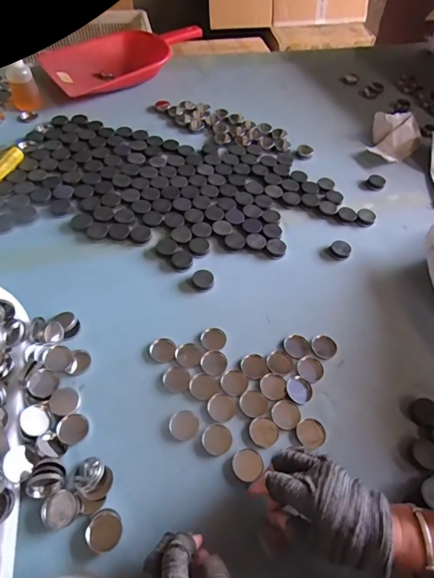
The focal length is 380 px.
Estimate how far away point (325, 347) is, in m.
0.515
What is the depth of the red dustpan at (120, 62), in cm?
89.9
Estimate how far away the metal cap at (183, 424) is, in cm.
44.2
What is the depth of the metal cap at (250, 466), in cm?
41.7
